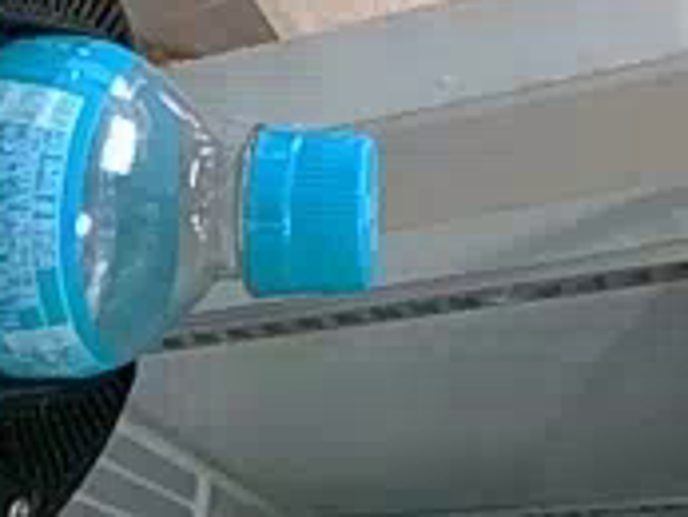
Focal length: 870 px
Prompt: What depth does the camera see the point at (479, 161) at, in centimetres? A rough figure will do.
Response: about 23 centimetres

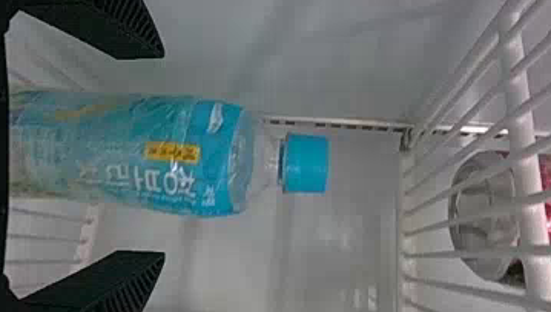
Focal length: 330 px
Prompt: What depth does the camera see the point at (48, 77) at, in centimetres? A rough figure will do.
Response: about 25 centimetres

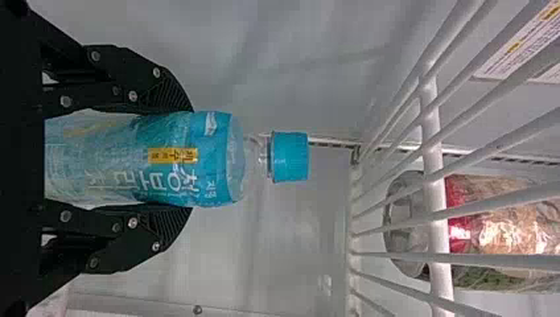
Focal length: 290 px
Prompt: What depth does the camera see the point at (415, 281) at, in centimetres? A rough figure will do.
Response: about 30 centimetres

